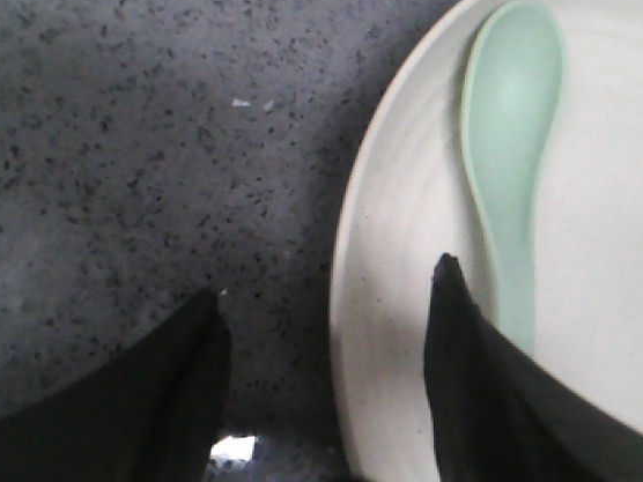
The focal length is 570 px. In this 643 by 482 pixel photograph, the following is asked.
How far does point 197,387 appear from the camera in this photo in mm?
100

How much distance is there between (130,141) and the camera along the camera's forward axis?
154 millimetres

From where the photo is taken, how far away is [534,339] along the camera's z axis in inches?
7.35

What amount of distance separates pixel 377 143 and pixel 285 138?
34mm

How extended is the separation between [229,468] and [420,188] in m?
0.098

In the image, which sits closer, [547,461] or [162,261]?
[547,461]

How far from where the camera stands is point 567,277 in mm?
197

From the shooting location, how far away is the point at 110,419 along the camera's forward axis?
0.076m

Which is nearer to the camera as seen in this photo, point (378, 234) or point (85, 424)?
point (85, 424)

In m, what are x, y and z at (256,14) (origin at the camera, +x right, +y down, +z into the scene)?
(-0.020, -0.068, 0.168)

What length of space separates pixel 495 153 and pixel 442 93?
0.084ft

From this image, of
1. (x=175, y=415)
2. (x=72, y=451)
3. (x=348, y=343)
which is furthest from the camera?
(x=348, y=343)

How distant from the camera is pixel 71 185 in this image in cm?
14.9

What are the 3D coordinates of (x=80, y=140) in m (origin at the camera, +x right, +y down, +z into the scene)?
(-0.063, -0.026, 0.150)

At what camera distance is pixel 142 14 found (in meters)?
0.158

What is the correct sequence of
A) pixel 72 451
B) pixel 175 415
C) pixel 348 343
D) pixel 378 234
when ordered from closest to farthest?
pixel 72 451 < pixel 175 415 < pixel 348 343 < pixel 378 234

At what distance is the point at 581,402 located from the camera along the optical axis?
0.263 feet

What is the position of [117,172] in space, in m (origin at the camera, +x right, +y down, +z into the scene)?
(-0.054, -0.018, 0.153)

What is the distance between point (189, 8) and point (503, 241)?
4.66 inches

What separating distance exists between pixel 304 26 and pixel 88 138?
7.2 cm

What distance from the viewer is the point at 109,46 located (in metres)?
0.154

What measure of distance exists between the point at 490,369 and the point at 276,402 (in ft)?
0.283

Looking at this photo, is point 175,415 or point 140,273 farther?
point 140,273
